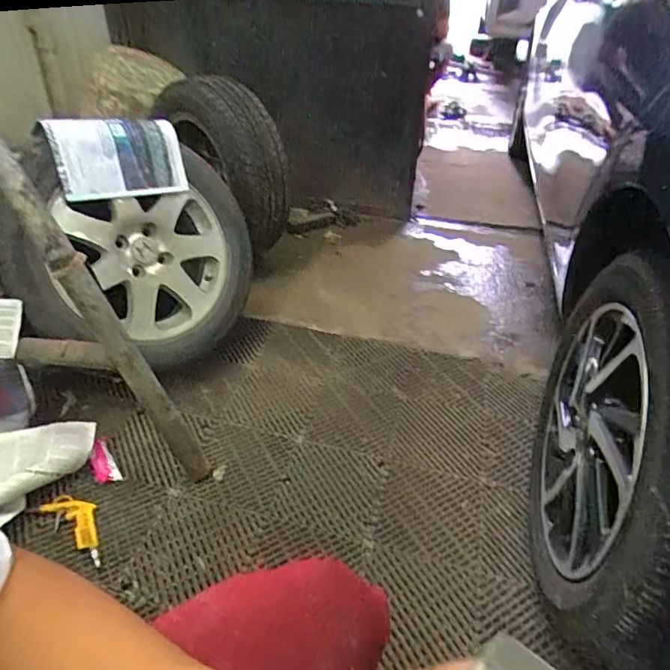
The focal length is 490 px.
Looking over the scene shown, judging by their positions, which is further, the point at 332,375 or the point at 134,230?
the point at 332,375

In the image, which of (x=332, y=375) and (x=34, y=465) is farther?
(x=332, y=375)

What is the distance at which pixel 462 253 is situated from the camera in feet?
6.43

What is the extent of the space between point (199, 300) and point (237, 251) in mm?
189

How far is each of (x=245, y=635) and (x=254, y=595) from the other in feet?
0.14

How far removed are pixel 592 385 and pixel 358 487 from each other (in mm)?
497

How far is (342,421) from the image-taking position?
1.15 m

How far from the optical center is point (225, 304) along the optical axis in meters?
1.30

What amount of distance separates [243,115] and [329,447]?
3.081ft

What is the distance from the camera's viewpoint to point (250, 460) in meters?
1.06

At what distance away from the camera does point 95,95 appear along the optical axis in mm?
1607

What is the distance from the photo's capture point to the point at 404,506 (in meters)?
0.99

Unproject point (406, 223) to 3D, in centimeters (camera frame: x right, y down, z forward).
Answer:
(29.6, -46.0, 204.5)

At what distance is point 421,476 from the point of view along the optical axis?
1.04 metres

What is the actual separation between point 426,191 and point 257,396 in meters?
1.44

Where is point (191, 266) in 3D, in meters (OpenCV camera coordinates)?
(-0.348, -0.166, 1.200)

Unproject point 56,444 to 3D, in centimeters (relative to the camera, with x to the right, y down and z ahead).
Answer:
(-55.3, 21.8, 98.3)

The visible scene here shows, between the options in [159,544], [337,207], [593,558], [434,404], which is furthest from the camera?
[337,207]

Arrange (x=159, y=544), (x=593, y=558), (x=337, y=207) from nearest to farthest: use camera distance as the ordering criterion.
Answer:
(x=593, y=558) → (x=159, y=544) → (x=337, y=207)

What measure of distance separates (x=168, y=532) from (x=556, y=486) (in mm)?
704

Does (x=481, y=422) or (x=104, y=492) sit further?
(x=481, y=422)

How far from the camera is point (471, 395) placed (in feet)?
4.08

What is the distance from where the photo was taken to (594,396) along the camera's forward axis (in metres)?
0.74
